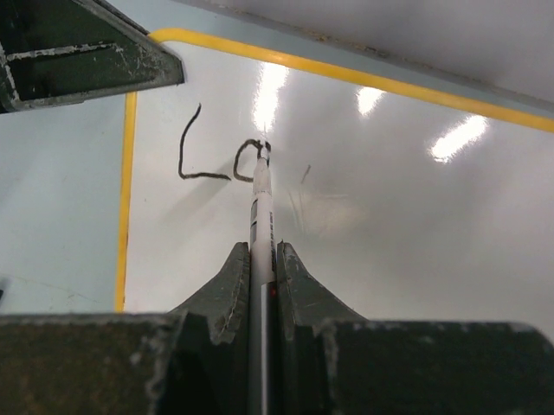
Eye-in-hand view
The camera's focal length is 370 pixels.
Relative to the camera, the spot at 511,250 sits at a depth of 8.3 inches.
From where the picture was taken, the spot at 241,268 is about 4.4 inches away.
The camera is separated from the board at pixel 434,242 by 8.4 inches.
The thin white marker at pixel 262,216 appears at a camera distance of 5.9 inches.
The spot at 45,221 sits 14.7 inches from the camera.
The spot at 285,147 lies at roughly 7.9 inches from the camera.
